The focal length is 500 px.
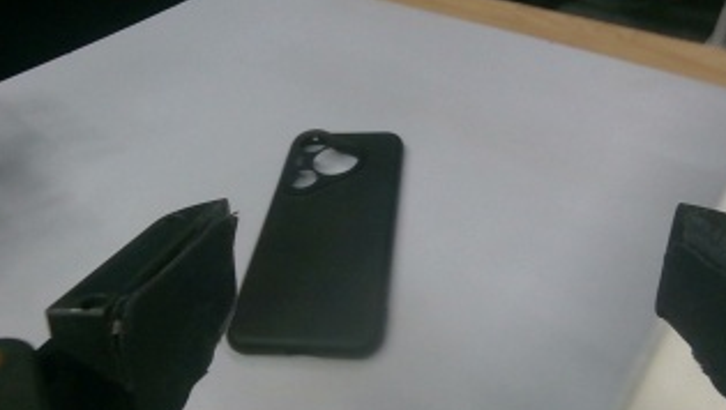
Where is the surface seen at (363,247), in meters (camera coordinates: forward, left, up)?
(0.273, 0.000, -0.023)

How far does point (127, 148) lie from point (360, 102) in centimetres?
17.8

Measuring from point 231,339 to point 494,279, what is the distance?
0.134 metres

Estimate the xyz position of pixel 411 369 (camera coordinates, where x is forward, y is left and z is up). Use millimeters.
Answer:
(228, -22, -75)

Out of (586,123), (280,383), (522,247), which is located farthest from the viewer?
(586,123)

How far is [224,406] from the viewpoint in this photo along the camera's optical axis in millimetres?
229

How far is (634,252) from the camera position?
25.5cm

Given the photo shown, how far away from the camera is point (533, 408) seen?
20.7 cm

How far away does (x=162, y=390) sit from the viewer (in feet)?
0.234

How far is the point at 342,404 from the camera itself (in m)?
0.222

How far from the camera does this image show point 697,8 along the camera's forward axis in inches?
65.54

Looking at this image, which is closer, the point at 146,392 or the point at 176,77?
the point at 146,392

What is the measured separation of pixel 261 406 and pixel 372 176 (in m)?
0.147

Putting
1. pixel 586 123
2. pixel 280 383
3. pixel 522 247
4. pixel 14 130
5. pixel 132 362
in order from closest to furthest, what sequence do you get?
1. pixel 132 362
2. pixel 280 383
3. pixel 522 247
4. pixel 586 123
5. pixel 14 130

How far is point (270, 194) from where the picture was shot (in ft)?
1.071

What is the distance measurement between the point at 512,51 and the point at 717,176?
0.194 metres

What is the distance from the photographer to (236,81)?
1.435 feet

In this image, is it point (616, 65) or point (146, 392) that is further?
point (616, 65)

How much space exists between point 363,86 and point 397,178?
0.418ft

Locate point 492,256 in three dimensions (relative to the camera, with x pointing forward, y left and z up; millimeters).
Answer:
(267, -70, -28)

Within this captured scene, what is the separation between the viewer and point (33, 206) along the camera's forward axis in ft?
1.147

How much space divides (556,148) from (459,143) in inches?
2.50

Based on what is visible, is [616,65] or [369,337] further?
[616,65]
